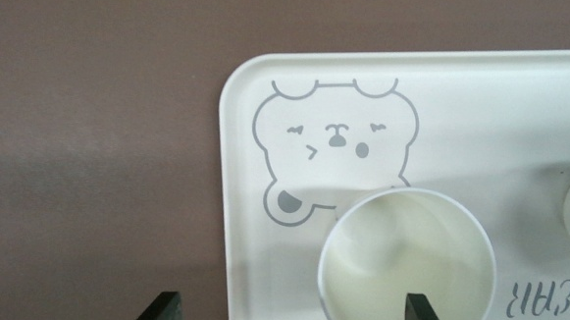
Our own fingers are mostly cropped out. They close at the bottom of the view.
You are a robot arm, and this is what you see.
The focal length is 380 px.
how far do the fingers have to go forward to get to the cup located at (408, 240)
7.7 centimetres.

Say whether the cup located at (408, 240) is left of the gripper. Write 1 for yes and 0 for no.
0

